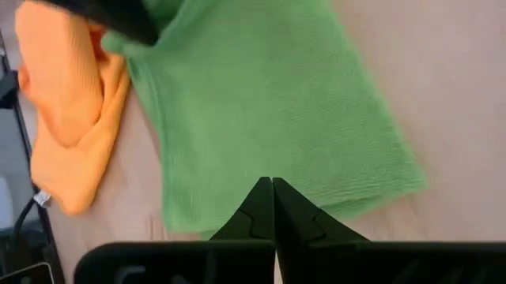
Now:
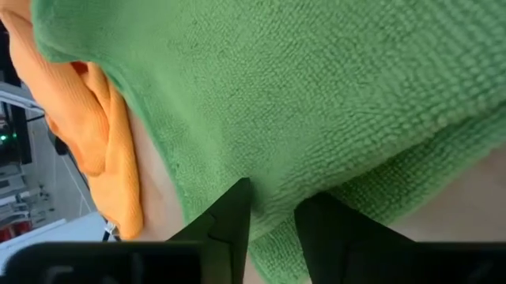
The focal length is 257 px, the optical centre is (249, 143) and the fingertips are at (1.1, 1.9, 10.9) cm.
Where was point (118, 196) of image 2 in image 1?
[76, 172]
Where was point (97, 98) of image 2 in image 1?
[103, 86]
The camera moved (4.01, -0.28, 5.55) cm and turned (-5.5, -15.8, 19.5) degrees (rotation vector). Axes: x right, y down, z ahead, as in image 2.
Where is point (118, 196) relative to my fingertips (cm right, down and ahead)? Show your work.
Same point in image 1: (76, 172)
Lens distortion: small
With the camera's turn undone = (76, 172) rotated by (5.5, 15.8, -19.5) degrees = (178, 183)
Shift in x = 178 - 118 = 60 px
Pixels from centre = 178 - 249 = -71 px
Depth = (focal length * move right - pixels from centre * move ahead) / shift = (257 * 4.01 - (-71) * 5.55) / 60 = (1030.57 - (-394.05)) / 60 = 1424.62 / 60 = 23.7 cm
Right of the camera = (x - centre x) * depth / focal length = (118 - 249) * 23.7 / 257 = -12.1 cm
Down from the camera = (y - centre y) * depth / focal length = (196 - 143) * 23.7 / 257 = 4.9 cm
From the fingertips = (right, down, depth) - fingertips = (-12.1, 4.9, 23.7) - (1.1, 1.9, 10.9) = (-13.2, 3.0, 12.8) cm
Between the fingers? no
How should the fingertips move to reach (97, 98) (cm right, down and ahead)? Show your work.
Same point in image 1: (103, 86)
Lens distortion: small
With the camera's turn undone = (103, 86) rotated by (5.5, 15.8, -19.5) degrees = (170, 104)
Shift in x = 170 - 97 = 73 px
Pixels from centre = 170 - 249 = -79 px
Depth = (focal length * move right - pixels from centre * move ahead) / shift = (257 * 4.01 - (-79) * 5.55) / 73 = (1030.57 - (-438.45)) / 73 = 1469.02 / 73 = 20.1 cm
Right of the camera = (x - centre x) * depth / focal length = (97 - 249) * 20.1 / 257 = -11.9 cm
Down from the camera = (y - centre y) * depth / focal length = (98 - 143) * 20.1 / 257 = -3.5 cm
From the fingertips = (right, down, depth) - fingertips = (-11.9, -3.5, 20.1) - (1.1, 1.9, 10.9) = (-13.0, -5.4, 9.2) cm
Between the fingers? no
